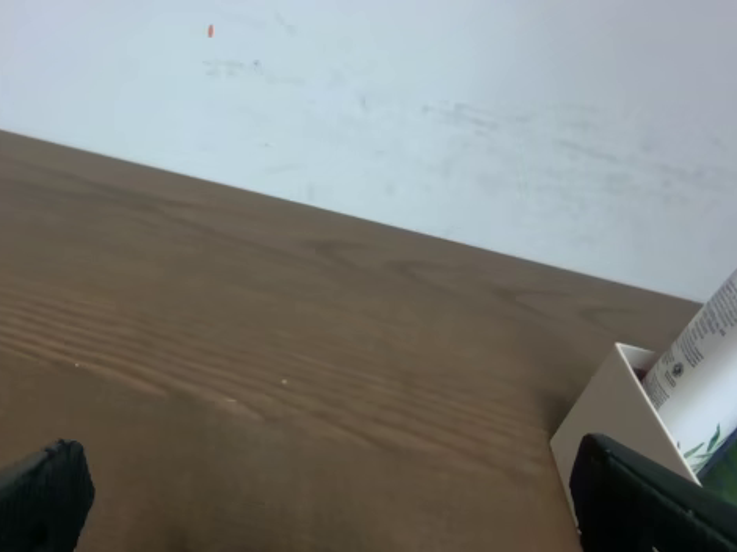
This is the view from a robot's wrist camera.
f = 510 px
(1) the depth at the bottle at x=711, y=377?
Solution: 250 millimetres
(2) Operator question: is the bottle at x=711, y=377 to the gripper's left in this view?
Solution: No
